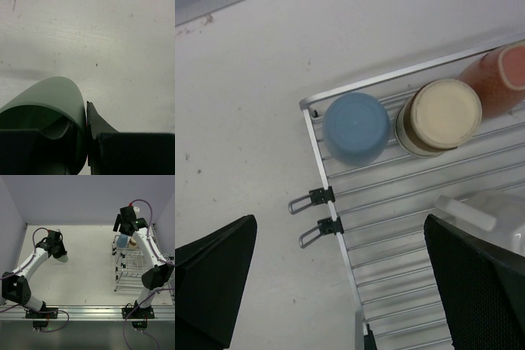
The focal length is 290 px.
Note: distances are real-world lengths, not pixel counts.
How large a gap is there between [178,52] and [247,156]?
18.1cm

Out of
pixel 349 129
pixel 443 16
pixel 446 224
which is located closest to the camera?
pixel 446 224

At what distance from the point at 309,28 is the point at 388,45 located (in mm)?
112

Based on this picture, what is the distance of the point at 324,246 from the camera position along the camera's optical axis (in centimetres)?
40.6

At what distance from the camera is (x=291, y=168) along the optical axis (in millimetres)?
404

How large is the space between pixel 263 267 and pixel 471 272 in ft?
1.203

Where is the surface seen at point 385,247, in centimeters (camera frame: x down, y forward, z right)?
(10.2, 40.5, 5.0)

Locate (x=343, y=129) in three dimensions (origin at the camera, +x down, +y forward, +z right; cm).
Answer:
(-3.9, 25.0, -0.6)

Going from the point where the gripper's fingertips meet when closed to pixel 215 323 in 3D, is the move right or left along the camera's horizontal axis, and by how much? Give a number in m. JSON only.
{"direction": "left", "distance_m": 0.044}

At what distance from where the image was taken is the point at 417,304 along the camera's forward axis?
0.406m

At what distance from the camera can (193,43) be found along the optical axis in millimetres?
403

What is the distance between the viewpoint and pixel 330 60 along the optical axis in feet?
1.313

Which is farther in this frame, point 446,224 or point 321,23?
point 321,23

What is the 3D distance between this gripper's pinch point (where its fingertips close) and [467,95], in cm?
19.1

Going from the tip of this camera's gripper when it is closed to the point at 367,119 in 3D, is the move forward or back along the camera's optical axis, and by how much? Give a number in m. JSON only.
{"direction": "forward", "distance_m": 0.101}

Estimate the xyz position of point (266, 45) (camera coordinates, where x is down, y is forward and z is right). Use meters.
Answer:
(-0.183, 0.401, -0.118)

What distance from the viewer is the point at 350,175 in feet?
1.323

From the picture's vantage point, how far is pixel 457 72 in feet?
1.300

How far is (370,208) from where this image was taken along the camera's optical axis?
404 mm

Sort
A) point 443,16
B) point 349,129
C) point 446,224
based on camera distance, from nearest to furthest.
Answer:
point 446,224 < point 349,129 < point 443,16

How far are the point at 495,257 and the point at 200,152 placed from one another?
41.3 centimetres

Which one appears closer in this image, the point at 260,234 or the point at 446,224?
the point at 446,224

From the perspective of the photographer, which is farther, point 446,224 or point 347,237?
point 347,237

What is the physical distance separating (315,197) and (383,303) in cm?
19.1

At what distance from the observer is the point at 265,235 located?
407 millimetres

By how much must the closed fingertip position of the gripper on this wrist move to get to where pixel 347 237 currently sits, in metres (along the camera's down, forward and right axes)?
(0.068, 0.257, 0.004)

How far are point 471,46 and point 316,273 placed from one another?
0.383 metres
